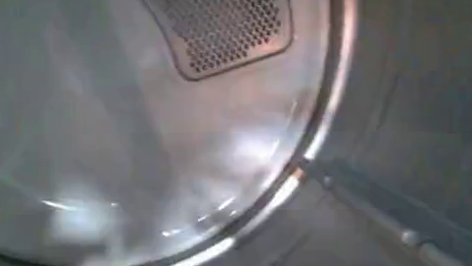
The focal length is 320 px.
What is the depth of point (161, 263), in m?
0.521
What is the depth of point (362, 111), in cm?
41.6
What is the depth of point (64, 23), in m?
0.390
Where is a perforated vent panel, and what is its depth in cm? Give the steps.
Position in the image: (222, 26)
Edges: (165, 36), (292, 36)
Apparent span = 292 - 165 = 127 px
True span ≈ 16.9 cm
Distance from the camera = focal length * true span / apparent span = 320 * 16.9 / 127 = 42.6 cm
